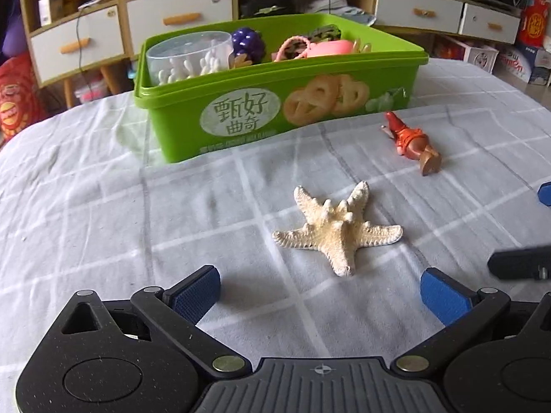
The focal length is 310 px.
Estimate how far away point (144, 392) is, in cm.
4.5
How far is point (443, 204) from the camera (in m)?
0.200
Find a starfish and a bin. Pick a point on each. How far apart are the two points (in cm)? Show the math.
Starfish: pixel (338, 226), depth: about 16.3 cm
Bin: pixel (248, 113), depth: about 21.9 cm
Difference in the image plane: about 9.9 cm
Depth difference = 21.9 - 16.3 = 5.6 cm
Straight-line distance = sqrt(difference in the image plane^2 + depth difference^2) = sqrt(9.9^2 + 5.6^2) = 11.4 cm
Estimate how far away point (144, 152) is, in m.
0.230
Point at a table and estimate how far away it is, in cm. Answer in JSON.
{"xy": [115, 209], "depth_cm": 18.3}
